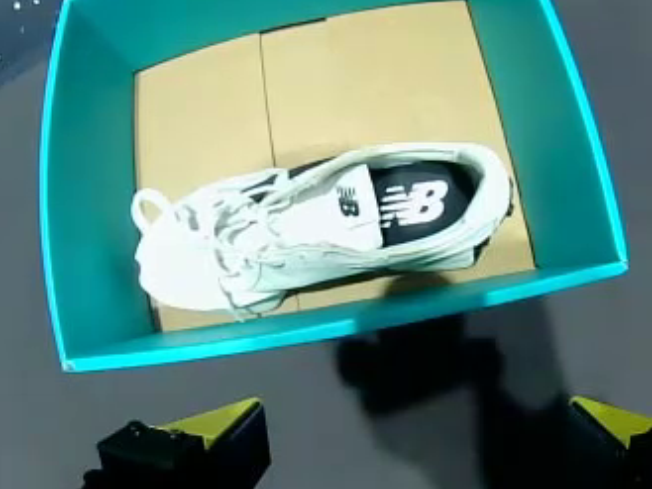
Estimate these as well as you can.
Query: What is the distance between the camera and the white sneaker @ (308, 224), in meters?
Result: 0.265 m or so.
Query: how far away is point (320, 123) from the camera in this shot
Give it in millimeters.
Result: I'd say 369 mm.
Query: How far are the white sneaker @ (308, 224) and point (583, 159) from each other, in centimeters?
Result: About 17.9 cm.
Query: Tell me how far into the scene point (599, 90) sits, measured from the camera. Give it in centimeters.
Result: Somewhere near 34.9 cm.
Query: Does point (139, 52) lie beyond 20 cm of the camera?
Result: yes
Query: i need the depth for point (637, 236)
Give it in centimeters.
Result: Point (637, 236) sits about 33.0 cm away.
